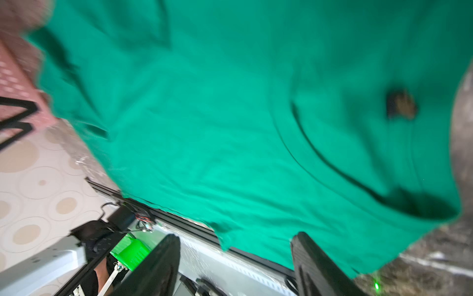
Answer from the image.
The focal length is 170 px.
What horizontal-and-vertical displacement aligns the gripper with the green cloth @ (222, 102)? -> Left by 0.5 inches, then up by 2.1 inches.
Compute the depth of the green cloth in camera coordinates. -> 6.2 inches.
